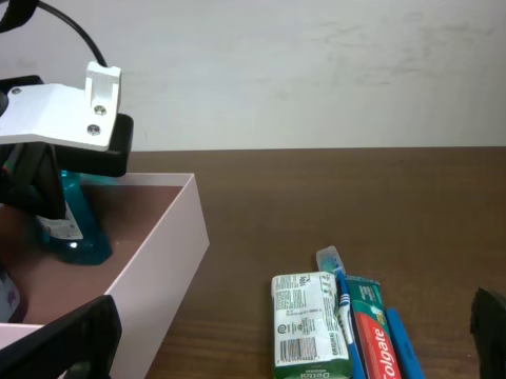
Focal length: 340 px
Looking at the image, is the blue toothbrush at pixel (329, 259) situated on the gripper's left or right?
Answer:
Right.
Looking at the image, is the teal bottle at pixel (73, 236) situated on the gripper's left or right?
Answer:
Left.
Looking at the image, is the red toothpaste pack at pixel (381, 361) situated on the gripper's left or right?
Answer:
Right.
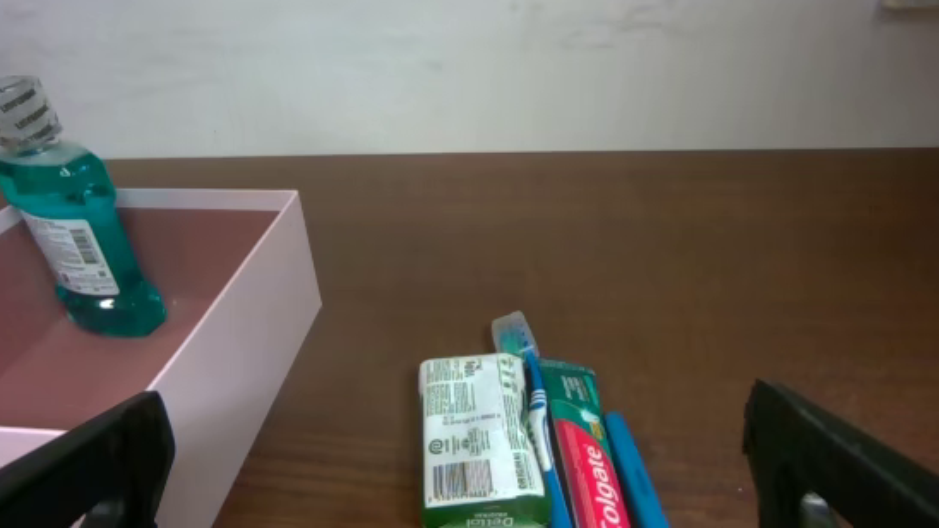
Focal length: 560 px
Looking at the image, is the blue toothbrush at pixel (513, 333) situated on the gripper's left or right?
Answer:
Right.
Looking at the image, is the toothpaste box at pixel (597, 499) situated on the gripper's left or right?
Answer:
Right.
Looking at the image, is the teal bottle at pixel (52, 175) situated on the gripper's left or right?
Answer:
Left.
